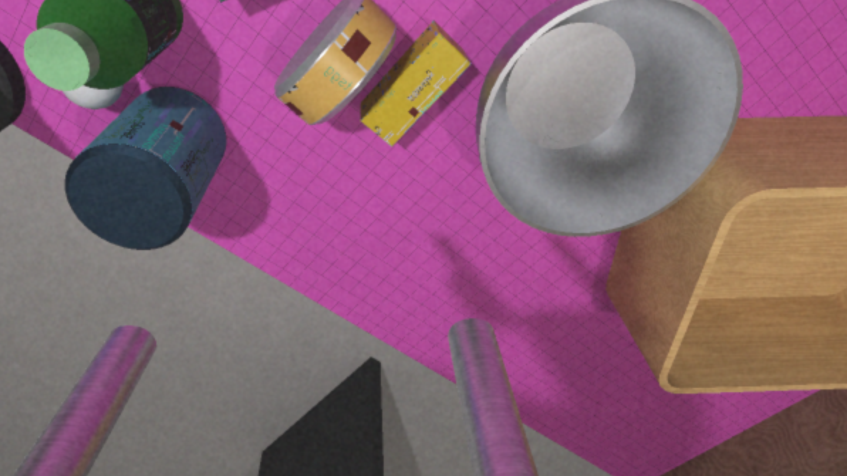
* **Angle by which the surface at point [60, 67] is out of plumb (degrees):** 90
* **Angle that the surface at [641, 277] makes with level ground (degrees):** 90
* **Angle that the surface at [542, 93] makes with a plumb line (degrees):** 90
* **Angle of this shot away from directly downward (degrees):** 34
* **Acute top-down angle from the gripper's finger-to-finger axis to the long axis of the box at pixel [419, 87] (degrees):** 47
